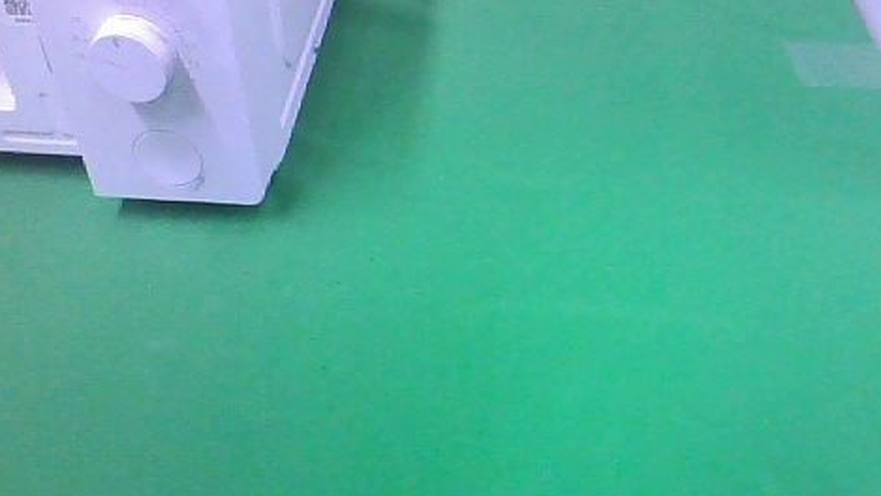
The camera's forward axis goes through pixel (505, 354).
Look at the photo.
(1) Assuming the axes x right, y down, z forward, what is the location of the round button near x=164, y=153 in millimetres relative to the camera?
Solution: (-176, -103, 487)
(2) Where would the white dial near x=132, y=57 be in the camera's coordinate system (x right, y down, z forward)? Give x, y, z in millimetres.
Solution: (-170, -135, 431)
